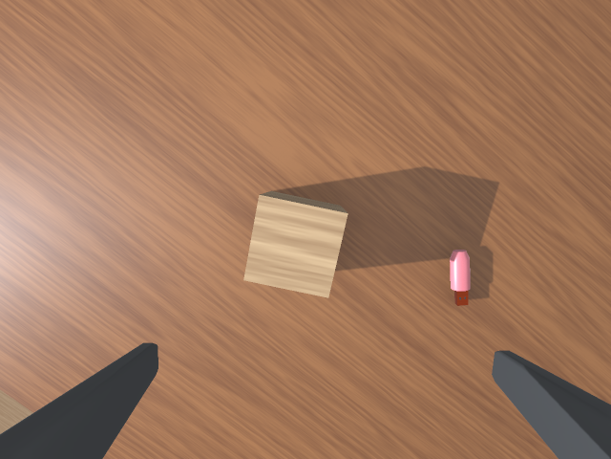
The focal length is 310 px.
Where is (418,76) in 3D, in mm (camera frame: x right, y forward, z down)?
(79, 219, -106)

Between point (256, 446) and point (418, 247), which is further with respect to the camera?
point (256, 446)

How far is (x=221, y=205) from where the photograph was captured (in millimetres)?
237

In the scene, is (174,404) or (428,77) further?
(174,404)

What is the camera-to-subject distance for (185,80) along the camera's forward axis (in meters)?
0.22

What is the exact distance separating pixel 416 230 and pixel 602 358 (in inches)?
7.18

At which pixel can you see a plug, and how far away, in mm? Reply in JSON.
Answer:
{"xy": [460, 275], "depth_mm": 229}

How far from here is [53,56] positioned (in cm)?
22.3

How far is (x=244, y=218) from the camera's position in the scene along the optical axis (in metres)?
0.24

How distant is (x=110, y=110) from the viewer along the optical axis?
22.8cm

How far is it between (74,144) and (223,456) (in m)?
0.28

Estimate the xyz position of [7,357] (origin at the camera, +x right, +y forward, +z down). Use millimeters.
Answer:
(-250, 263, 107)

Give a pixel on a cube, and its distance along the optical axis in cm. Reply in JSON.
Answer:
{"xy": [295, 243], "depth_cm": 18.6}

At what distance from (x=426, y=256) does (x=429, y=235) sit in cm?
1.6

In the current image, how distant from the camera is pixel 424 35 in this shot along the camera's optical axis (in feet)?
0.70

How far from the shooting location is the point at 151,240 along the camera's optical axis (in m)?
0.24

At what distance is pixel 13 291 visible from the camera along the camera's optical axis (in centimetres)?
25.3

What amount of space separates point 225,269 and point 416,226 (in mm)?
150

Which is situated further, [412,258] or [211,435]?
[211,435]
